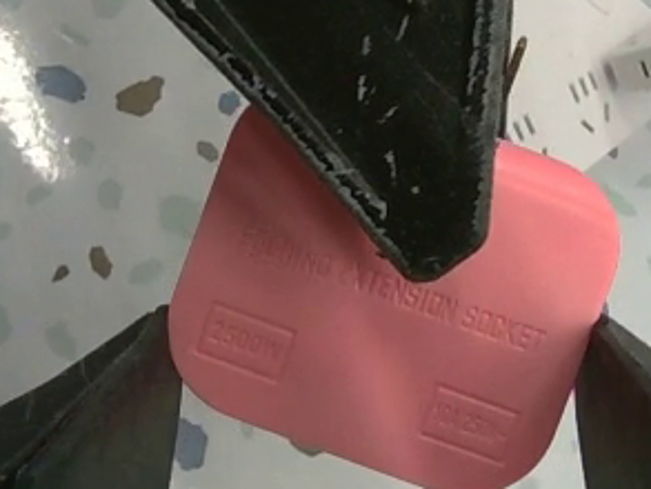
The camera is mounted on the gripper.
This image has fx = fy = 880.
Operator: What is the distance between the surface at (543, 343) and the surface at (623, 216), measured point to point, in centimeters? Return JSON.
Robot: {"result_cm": 26.1}
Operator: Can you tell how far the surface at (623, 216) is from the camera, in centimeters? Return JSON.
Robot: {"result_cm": 37.3}
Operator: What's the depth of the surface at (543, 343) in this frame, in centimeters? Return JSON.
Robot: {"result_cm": 13.3}
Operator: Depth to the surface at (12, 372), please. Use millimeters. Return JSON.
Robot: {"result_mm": 259}
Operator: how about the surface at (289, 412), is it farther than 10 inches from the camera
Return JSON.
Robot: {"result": false}
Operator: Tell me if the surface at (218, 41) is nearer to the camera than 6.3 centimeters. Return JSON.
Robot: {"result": false}
